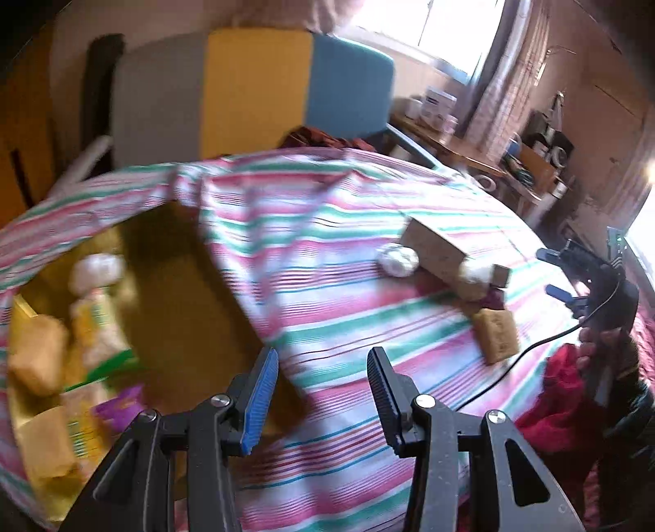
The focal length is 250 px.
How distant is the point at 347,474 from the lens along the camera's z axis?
0.17 metres

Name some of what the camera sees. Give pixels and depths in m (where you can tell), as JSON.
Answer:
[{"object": "cluttered wooden desk", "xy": [458, 143]}, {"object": "brown cardboard box", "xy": [433, 249], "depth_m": 0.320}, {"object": "yellow box", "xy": [172, 295], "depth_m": 0.239}, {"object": "red cloth", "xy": [556, 393]}, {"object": "white-capped bottle", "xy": [95, 278]}, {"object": "white ball", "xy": [397, 260], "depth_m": 0.295}]

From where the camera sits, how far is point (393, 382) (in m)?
0.08

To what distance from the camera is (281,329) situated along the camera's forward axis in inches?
9.39

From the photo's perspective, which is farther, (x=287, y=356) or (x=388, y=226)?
(x=388, y=226)

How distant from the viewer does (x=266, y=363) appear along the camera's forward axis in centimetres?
9.9

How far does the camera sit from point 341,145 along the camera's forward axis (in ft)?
2.07

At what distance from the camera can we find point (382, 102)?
0.83 meters

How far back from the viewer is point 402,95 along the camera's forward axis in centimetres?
108.2

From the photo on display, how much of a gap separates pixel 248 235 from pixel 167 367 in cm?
20.1

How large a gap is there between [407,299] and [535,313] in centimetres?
31.1

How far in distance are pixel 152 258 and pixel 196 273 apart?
7.3 centimetres

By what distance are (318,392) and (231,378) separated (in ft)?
0.26

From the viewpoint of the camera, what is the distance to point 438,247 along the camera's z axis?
31.6cm

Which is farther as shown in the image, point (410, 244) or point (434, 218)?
point (434, 218)

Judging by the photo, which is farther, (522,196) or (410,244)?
(522,196)

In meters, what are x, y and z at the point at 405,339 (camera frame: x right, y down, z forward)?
(0.092, 0.060, 0.265)

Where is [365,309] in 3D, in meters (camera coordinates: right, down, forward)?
(0.049, 0.026, 0.280)
